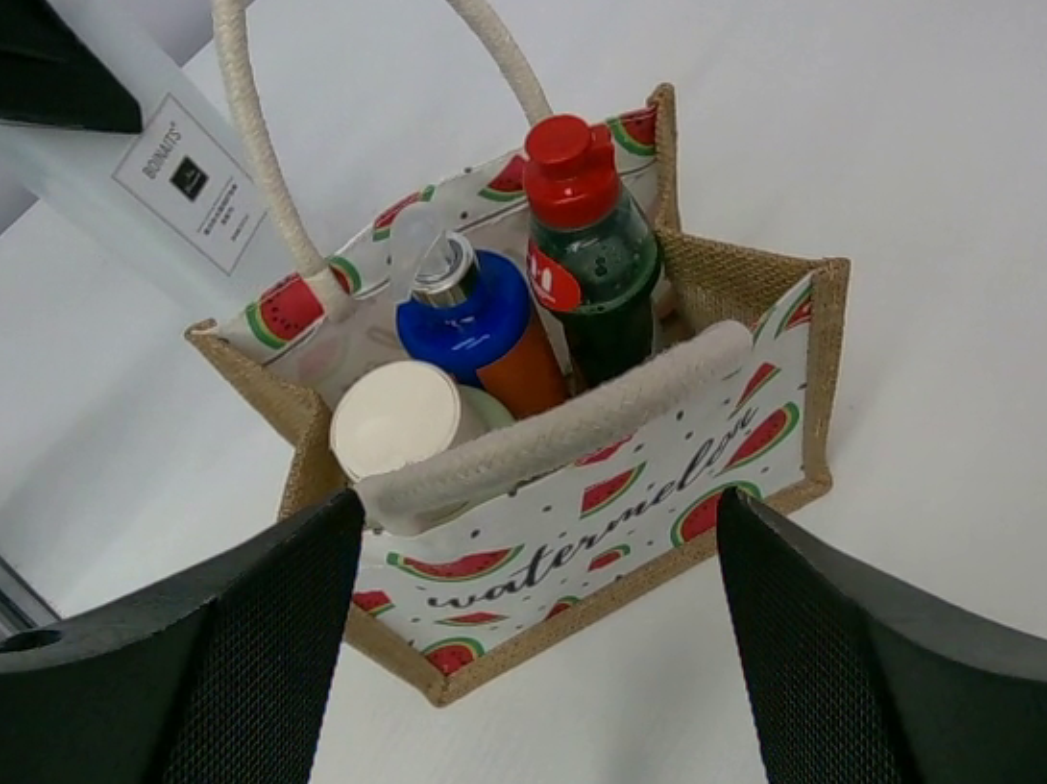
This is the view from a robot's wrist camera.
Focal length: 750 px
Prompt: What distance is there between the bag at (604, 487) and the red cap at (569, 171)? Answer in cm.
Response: Roughly 10.3 centimeters.

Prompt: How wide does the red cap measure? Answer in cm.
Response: Roughly 2.9 centimeters.

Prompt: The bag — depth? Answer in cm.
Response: Roughly 25.6 centimeters.

